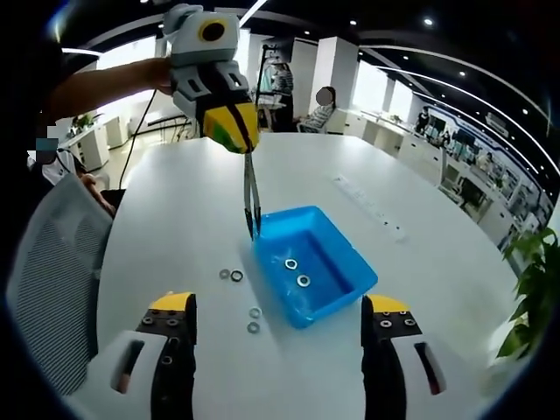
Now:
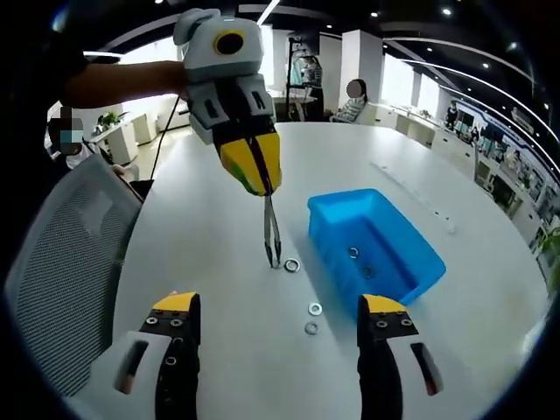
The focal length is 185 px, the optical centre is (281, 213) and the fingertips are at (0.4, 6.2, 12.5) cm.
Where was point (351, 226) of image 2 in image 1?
[292, 240]
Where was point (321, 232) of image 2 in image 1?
[262, 247]
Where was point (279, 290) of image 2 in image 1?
[227, 295]
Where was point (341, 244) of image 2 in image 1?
[280, 257]
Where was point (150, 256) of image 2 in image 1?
[124, 265]
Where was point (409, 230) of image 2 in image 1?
[343, 244]
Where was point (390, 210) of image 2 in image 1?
[328, 225]
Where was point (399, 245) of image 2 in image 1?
[336, 257]
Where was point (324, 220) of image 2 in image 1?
[265, 237]
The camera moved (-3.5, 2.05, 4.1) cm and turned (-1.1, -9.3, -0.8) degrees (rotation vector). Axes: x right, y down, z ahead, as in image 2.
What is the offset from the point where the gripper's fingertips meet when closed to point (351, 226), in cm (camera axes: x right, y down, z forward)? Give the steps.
In image 1: (292, 240)
Lens distortion: too large to triangulate
Depth by eye ≈ 26.9 cm
Right of the camera ≈ 10.7 cm
Down from the camera ≈ 1.9 cm
From the fingertips = (right, down, depth) - fingertips = (10.7, 1.9, 26.9) - (0.4, 6.2, 12.5) = (10.3, -4.3, 14.4) cm
If I closed now, would that point be between the fingertips? no
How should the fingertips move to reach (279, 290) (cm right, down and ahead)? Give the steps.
In image 1: (227, 295)
Lens distortion: too large to triangulate
Depth by eye ≈ 19.3 cm
Right of the camera ≈ -0.2 cm
Down from the camera ≈ 8.5 cm
From the fingertips = (right, down, depth) - fingertips = (-0.2, 8.5, 19.3) - (0.4, 6.2, 12.5) = (-0.6, 2.3, 6.8) cm
If I closed now, would that point be between the fingertips? no
